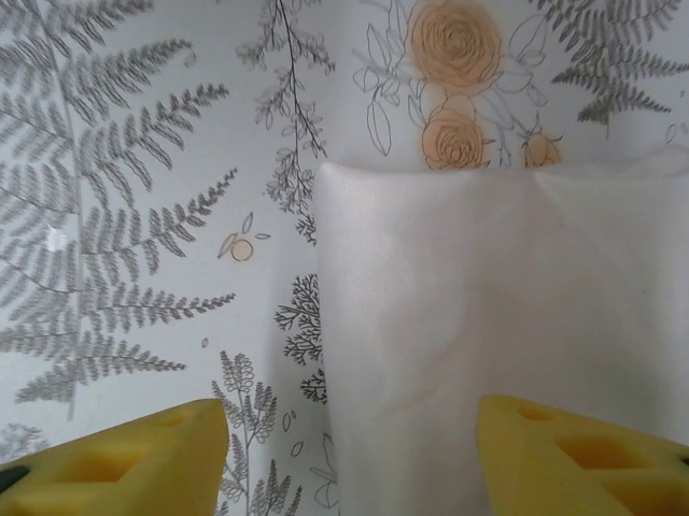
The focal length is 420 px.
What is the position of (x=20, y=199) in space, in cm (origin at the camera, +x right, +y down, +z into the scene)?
(-10.3, -1.8, 13.1)

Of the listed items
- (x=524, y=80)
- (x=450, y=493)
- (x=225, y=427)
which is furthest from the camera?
(x=524, y=80)

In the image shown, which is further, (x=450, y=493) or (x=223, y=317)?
(x=223, y=317)

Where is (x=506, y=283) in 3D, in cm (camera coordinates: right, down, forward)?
(4.8, 0.8, 12.8)

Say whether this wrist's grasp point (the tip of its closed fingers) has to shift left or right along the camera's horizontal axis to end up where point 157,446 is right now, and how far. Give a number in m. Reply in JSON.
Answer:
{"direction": "left", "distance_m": 0.033}

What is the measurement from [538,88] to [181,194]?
14.8 centimetres

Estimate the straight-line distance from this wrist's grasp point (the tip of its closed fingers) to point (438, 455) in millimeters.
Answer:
41

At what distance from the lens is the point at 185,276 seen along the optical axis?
14.0 cm

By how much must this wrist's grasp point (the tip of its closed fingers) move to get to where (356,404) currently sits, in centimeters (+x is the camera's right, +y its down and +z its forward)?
(0.1, 0.7, 2.7)

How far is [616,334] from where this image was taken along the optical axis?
0.141 metres

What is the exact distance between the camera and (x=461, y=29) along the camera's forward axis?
167mm

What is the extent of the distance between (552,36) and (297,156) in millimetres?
122

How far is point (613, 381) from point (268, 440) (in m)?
0.119

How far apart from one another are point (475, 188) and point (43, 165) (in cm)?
13.5

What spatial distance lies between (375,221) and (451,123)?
0.068 m

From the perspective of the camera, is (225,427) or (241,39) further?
(241,39)

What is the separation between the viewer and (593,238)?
143 mm

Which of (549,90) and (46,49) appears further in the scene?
(549,90)

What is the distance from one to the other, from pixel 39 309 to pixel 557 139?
200 mm

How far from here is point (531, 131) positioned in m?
0.172

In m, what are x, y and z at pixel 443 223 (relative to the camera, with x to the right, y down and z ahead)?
(0.027, -0.010, 0.121)

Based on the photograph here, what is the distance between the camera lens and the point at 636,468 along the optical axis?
64mm

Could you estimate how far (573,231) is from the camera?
5.55 inches

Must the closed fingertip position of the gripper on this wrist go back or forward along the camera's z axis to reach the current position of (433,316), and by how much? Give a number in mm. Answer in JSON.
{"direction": "forward", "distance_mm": 26}

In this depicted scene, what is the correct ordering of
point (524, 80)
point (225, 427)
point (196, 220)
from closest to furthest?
point (225, 427) < point (196, 220) < point (524, 80)

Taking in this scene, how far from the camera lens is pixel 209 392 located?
0.460 feet

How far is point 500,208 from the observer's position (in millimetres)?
129
